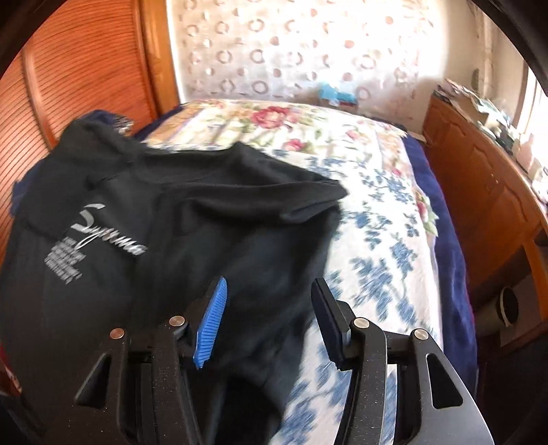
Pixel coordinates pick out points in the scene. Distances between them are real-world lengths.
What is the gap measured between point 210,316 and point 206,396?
0.220ft

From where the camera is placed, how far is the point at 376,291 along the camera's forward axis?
0.145m

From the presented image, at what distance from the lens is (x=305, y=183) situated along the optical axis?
184mm

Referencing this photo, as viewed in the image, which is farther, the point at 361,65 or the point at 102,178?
the point at 361,65

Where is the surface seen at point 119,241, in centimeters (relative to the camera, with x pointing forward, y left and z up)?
(16.8, 14.5, -1.5)

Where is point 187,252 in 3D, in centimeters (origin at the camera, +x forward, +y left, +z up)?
(15.9, 6.4, -2.0)

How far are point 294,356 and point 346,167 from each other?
224 mm

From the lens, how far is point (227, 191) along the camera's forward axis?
0.197 metres

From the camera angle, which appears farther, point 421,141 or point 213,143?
point 421,141

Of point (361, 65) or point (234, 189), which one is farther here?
point (361, 65)

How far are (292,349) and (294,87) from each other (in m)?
1.934

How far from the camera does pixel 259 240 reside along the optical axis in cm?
16.3

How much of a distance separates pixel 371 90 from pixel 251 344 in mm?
1920

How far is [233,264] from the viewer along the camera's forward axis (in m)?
0.151

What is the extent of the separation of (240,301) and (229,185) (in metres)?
0.114

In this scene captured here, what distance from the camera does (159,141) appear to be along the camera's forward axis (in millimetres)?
777

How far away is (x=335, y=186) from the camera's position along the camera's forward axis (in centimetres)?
17.8

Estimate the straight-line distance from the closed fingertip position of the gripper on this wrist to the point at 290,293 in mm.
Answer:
18

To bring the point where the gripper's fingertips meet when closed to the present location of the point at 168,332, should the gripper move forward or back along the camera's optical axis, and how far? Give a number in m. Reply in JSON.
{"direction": "back", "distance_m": 0.064}

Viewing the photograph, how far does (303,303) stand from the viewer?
5.21 inches

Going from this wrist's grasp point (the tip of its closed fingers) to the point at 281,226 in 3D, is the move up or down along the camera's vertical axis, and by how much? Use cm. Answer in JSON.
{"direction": "up", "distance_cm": 3.7}

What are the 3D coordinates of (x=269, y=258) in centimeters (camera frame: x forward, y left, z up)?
(15.4, 0.0, -2.4)

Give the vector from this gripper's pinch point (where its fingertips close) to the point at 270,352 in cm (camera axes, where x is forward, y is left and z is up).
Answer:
(-1.6, 0.0, -4.1)

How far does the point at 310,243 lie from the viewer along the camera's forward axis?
0.526 ft

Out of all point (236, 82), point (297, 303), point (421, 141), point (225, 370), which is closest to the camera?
point (225, 370)

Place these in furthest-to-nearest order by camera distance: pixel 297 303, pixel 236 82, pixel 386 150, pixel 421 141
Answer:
pixel 236 82 → pixel 421 141 → pixel 386 150 → pixel 297 303

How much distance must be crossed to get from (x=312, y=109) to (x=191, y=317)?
122.3 centimetres
